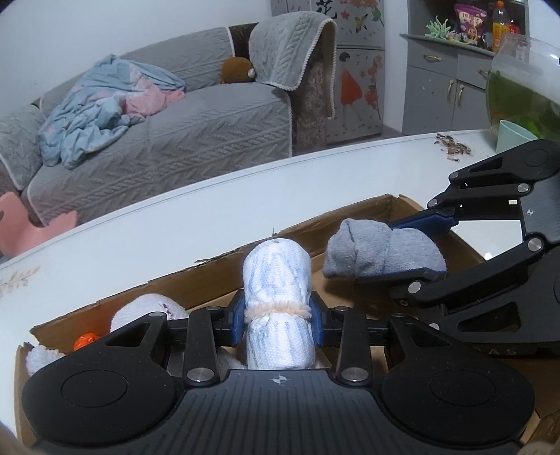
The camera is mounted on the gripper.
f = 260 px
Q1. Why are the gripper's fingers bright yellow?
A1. They aren't yellow; they're black.

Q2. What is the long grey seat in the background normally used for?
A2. It is normally used for sitting or lounging on.

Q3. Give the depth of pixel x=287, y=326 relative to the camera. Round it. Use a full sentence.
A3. Pixel x=287, y=326 sits 10 cm from the camera.

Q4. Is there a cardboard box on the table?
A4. Yes, an open brown one.

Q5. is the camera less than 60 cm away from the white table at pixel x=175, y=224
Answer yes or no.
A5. Yes.

